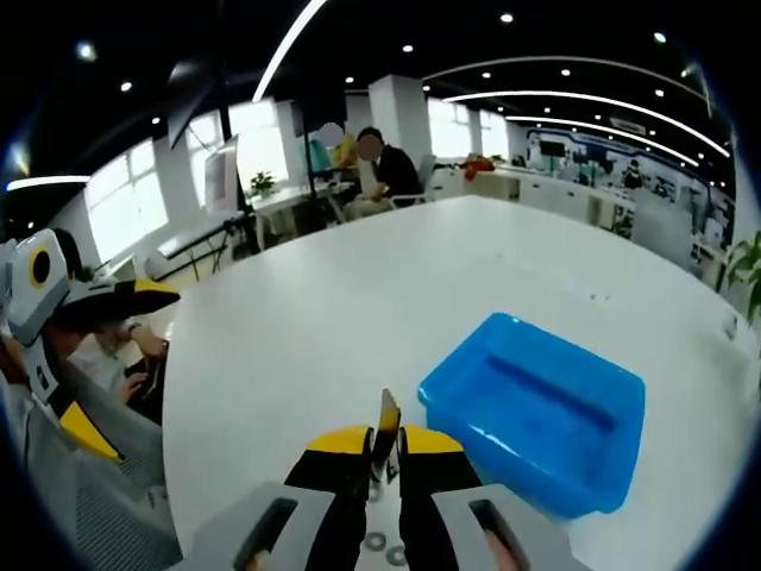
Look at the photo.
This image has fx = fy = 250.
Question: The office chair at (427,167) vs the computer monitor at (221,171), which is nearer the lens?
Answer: the computer monitor

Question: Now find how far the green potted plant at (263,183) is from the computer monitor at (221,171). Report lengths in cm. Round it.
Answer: 239 cm

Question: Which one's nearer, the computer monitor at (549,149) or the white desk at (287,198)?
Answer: the white desk

